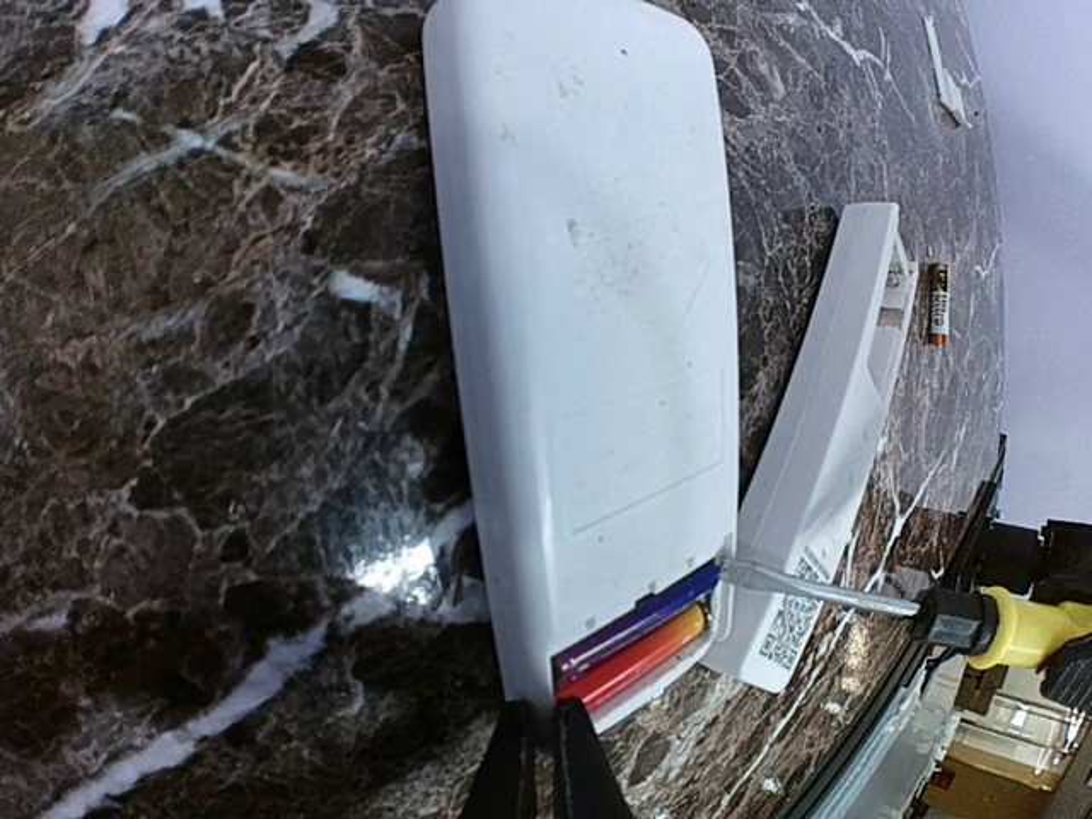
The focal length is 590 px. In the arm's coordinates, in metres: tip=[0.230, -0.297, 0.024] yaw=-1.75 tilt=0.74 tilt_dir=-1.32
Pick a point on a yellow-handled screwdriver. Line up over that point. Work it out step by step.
Yellow-handled screwdriver: pixel (995, 627)
Where the gripper would land: (503, 692)
Offset right in the picture ~ 0.078 m
Offset up in the picture ~ 0.005 m
Picture right, in the arm's axes = (cos(yaw), sin(yaw)) = (cos(-1.75), sin(-1.75)) = (-0.178, -0.984)
Picture up, in the arm's axes = (-sin(yaw), cos(yaw)) = (0.984, -0.178)
Move = offset right * picture right + offset up * picture up = 0.078 * (-0.178, -0.984) + 0.005 * (0.984, -0.178) = (-0.009, -0.078) m
New position = tip + move = (0.230, -0.297) + (-0.009, -0.078) = (0.221, -0.375) m
Distance to move = sqrt((-0.009)**2 + (-0.078)**2) = 0.079 m
Lined up to begin with (within 0.02 m)? 0.079 >= 0.02, so no
